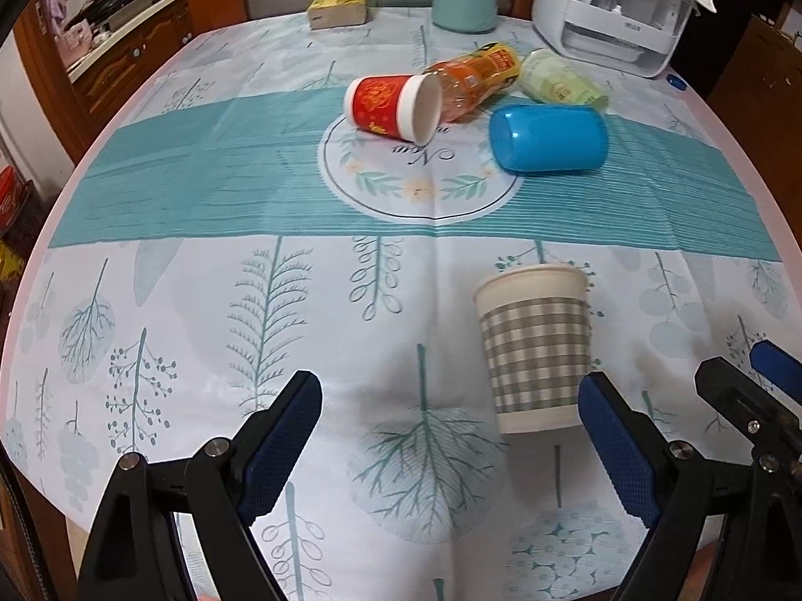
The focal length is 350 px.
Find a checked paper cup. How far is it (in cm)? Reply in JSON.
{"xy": [533, 345], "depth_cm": 17.0}
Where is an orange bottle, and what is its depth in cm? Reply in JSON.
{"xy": [476, 75], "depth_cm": 30.8}
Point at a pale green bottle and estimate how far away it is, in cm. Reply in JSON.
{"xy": [559, 78], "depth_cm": 33.2}
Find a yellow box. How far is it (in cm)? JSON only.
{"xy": [340, 7], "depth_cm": 43.8}
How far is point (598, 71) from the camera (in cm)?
47.8
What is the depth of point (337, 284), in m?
0.24
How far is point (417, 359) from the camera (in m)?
0.22
